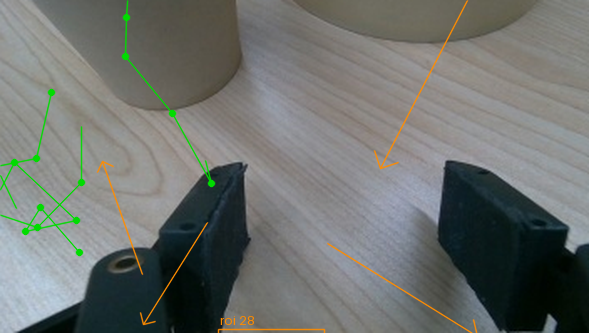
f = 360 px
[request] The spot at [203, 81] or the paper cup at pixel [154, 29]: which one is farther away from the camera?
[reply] the spot at [203, 81]
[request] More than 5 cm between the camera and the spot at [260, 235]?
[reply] yes
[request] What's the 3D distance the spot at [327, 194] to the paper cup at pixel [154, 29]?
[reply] 6.9 cm
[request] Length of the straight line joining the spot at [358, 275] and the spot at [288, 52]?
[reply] 9.1 cm
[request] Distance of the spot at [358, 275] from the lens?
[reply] 10.1 cm
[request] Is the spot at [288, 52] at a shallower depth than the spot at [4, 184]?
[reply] no
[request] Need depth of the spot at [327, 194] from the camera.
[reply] 11.4 cm
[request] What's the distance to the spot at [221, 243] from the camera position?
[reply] 7.1 cm
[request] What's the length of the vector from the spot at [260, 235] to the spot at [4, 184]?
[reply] 8.5 cm
